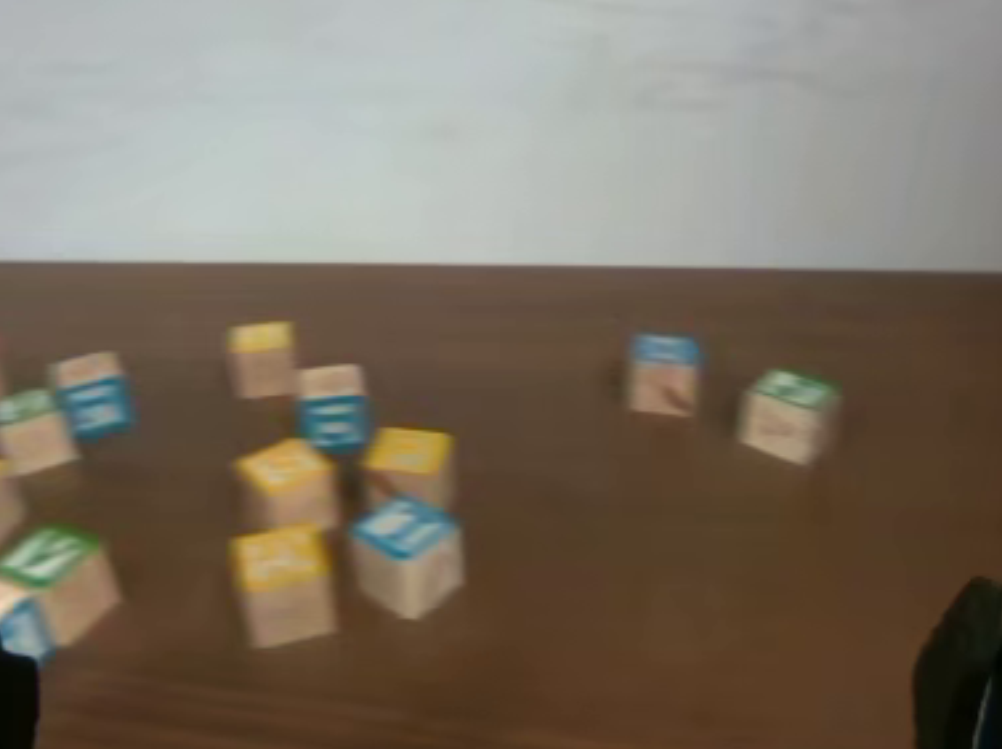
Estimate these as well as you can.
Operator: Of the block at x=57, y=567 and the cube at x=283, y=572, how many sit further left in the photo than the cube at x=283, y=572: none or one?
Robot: One
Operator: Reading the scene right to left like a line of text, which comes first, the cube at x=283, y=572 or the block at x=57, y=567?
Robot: The cube
